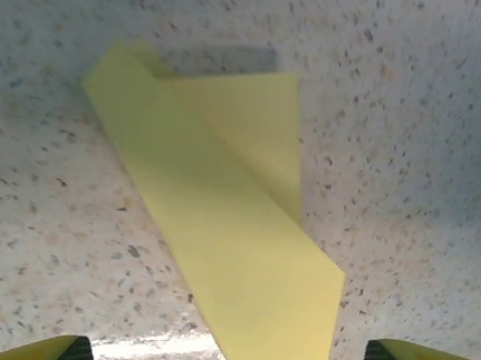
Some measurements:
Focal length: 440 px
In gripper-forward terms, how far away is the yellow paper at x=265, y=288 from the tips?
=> 7.1 centimetres.
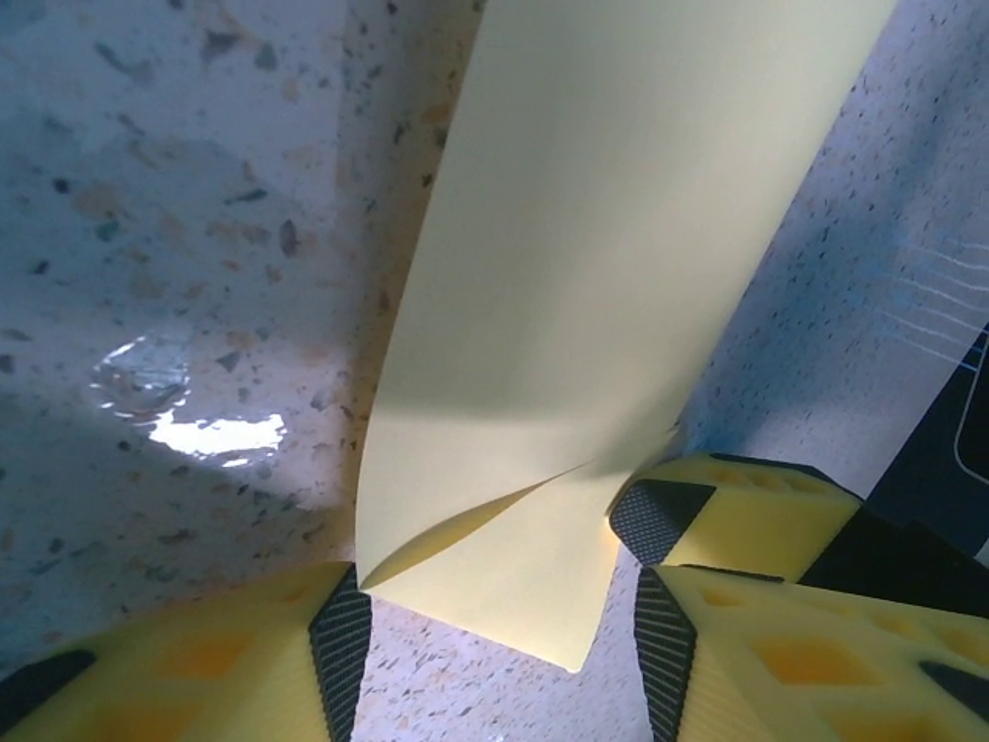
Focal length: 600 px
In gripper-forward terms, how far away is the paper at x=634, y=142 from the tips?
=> 2.9 centimetres.
